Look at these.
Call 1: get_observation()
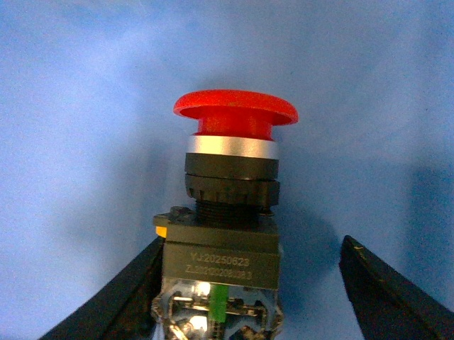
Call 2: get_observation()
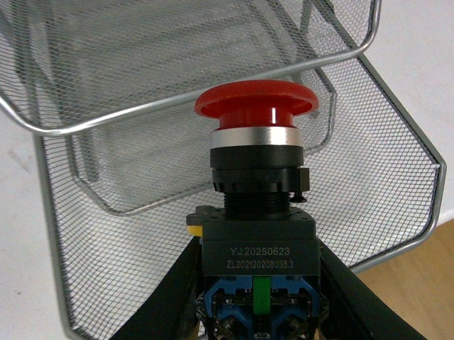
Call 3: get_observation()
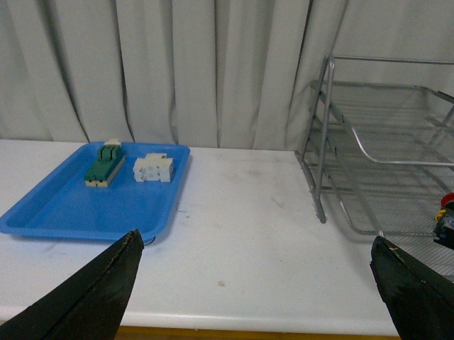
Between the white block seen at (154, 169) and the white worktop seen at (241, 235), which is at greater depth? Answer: I'd go with the white block.
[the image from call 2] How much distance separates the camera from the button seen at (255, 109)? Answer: About 7.9 centimetres from the camera.
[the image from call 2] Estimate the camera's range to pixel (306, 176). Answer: That's 8.5 centimetres.
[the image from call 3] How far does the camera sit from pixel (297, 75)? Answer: Its depth is about 63.1 centimetres.
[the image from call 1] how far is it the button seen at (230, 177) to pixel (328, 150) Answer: Best guess: 5.1 centimetres.
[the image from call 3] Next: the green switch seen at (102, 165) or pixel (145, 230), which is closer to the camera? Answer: Pixel (145, 230) sits closer.
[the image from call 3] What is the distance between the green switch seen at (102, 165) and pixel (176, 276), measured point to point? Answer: About 32.5 centimetres, straight-line.
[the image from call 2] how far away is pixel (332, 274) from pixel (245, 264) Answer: Around 2.3 centimetres.
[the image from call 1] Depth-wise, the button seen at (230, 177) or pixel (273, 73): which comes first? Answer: That's the button seen at (230, 177).
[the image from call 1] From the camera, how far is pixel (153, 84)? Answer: 11.7 centimetres or so.
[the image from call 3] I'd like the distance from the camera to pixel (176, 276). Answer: Close to 40.1 centimetres.
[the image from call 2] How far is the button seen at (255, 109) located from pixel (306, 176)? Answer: About 2.5 centimetres, straight-line.
